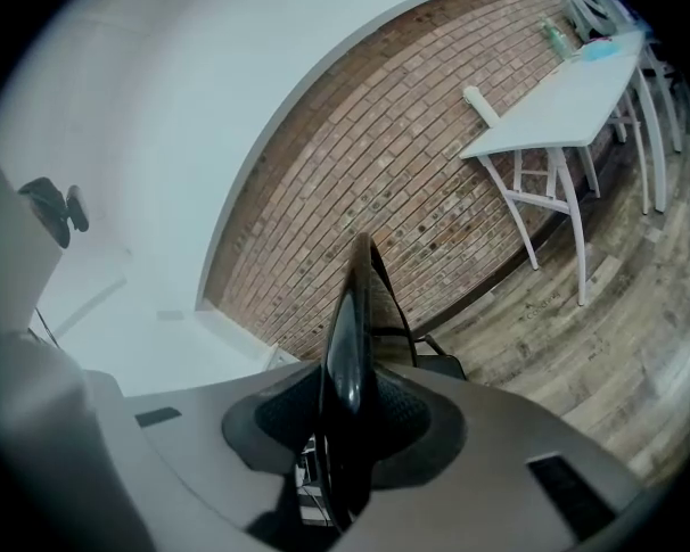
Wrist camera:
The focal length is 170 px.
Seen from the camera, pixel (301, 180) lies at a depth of 71.2 cm.
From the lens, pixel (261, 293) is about 106.6 cm away.
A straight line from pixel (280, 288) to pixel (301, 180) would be 63.5 cm long.
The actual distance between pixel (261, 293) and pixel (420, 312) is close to 102.0 cm.
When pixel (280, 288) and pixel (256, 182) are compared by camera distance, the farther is pixel (280, 288).
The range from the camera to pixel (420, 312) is 97.6 cm.
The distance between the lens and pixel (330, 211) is 76.5 cm.
